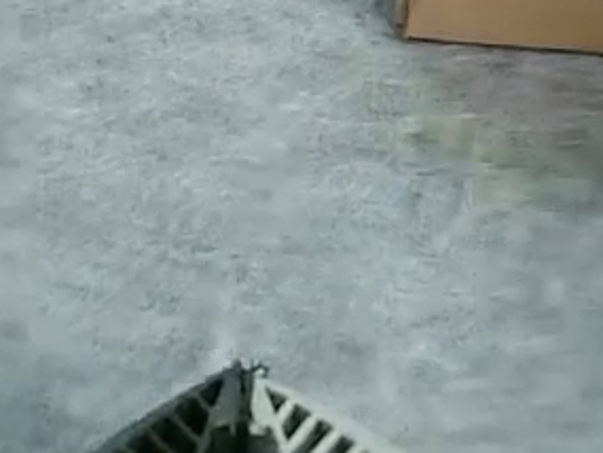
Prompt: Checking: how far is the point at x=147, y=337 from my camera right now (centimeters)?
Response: About 18.1 cm.

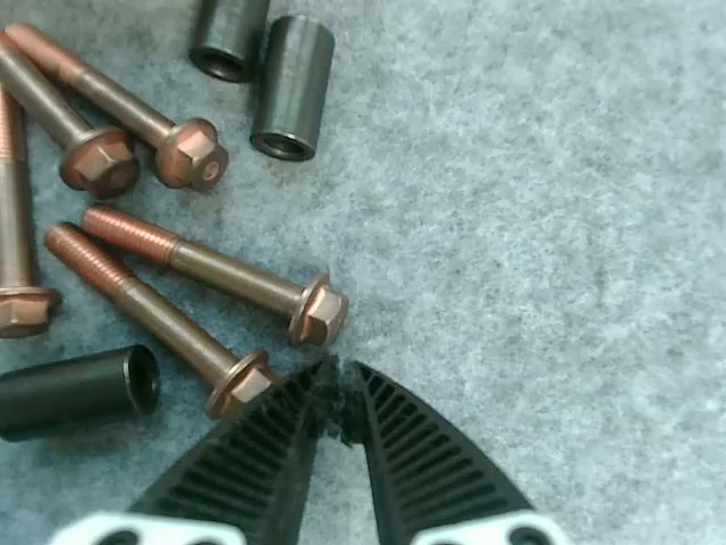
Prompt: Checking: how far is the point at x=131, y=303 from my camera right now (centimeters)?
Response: About 12.9 cm.

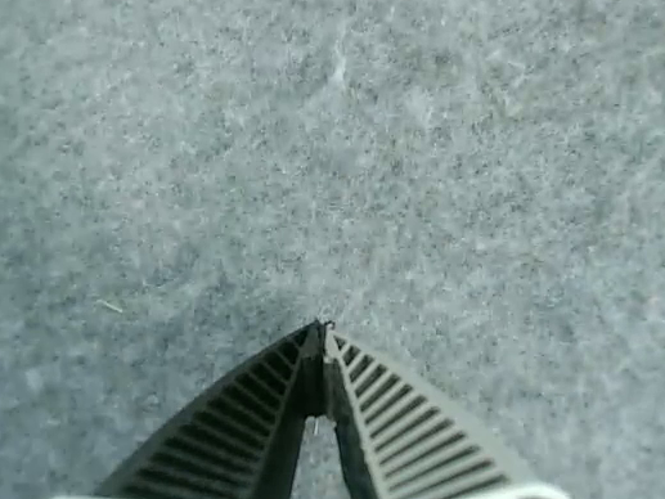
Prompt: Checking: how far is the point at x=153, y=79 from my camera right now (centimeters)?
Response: About 15.0 cm.

